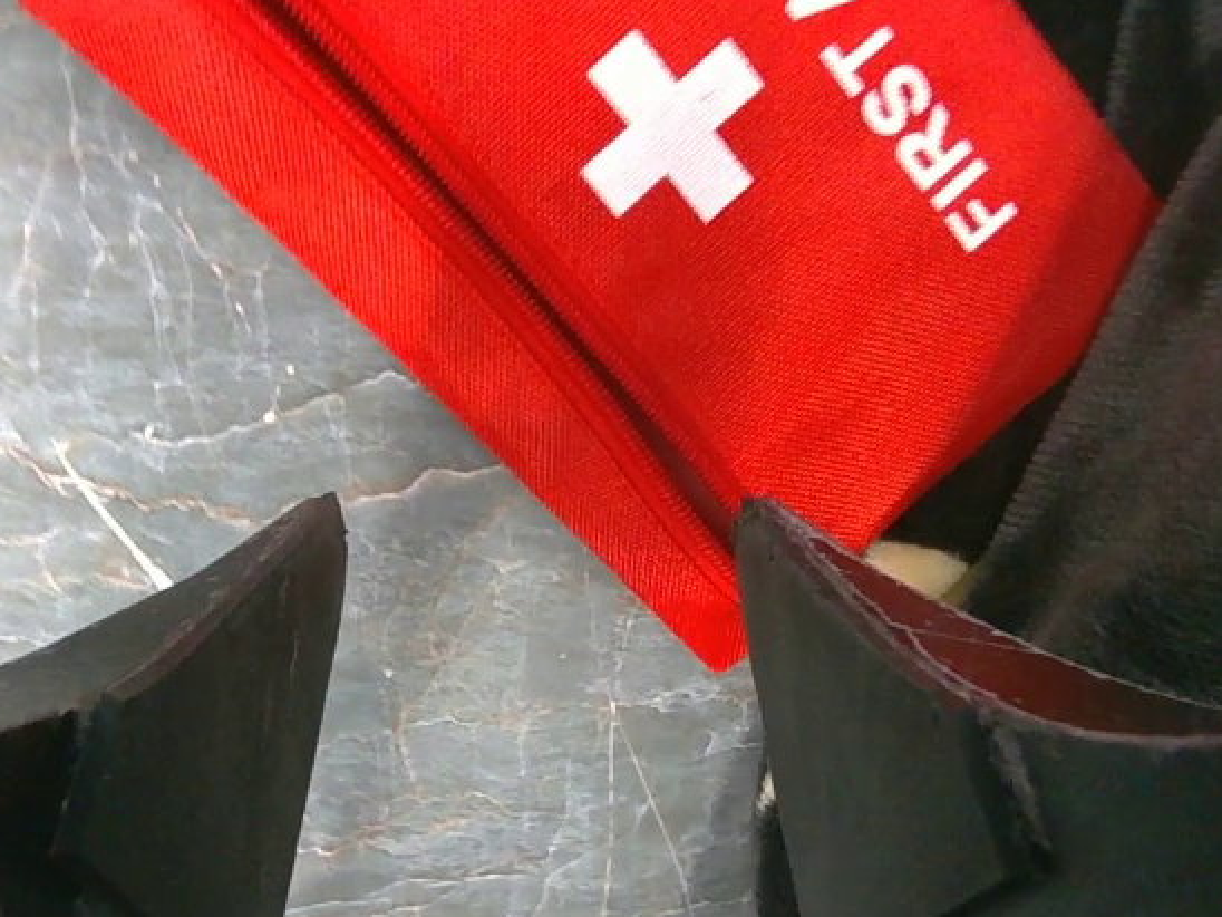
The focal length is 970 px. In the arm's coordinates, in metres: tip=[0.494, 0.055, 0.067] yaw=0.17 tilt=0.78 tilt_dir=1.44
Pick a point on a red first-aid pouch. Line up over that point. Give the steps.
Red first-aid pouch: pixel (654, 126)
Going straight down, the gripper lands at: (470, 450)
Offset right in the image ≈ 0.029 m
Offset up in the image ≈ 0.062 m
Image right, in the arm's axes = (cos(yaw), sin(yaw)) = (cos(0.17), sin(0.17)) = (0.986, 0.169)
Image up, in the arm's axes = (-sin(yaw), cos(yaw)) = (-0.169, 0.986)
Move = offset right × image right + offset up × image up = 0.029 × (0.986, 0.169) + 0.062 × (-0.169, 0.986) = (0.018, 0.066) m
New position = tip + move = (0.494, 0.055) + (0.018, 0.066) = (0.512, 0.121) m
Length of the move = √(0.018² + 0.066²) = 0.068 m
Lined up before moving (within 0.02 m)? 0.068 ≥ 0.02, so no
